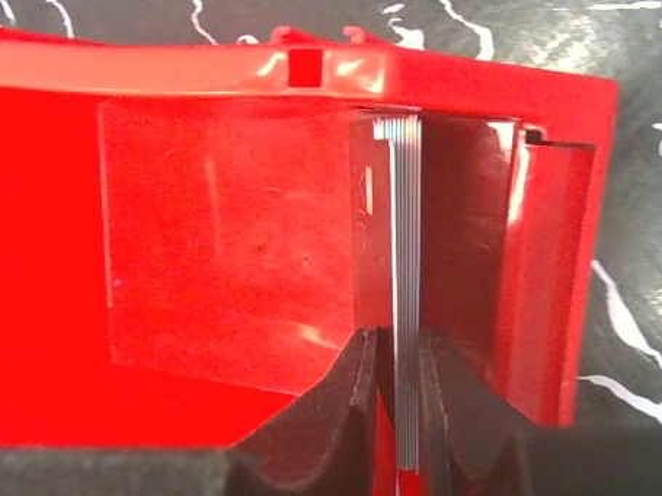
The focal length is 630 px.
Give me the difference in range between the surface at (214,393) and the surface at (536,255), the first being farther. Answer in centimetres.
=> 7.6 centimeters
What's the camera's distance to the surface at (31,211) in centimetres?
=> 20.0 centimeters
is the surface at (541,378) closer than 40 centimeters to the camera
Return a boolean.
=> True
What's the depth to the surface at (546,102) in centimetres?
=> 12.7 centimeters
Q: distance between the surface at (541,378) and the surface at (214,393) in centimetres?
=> 11.3 centimeters
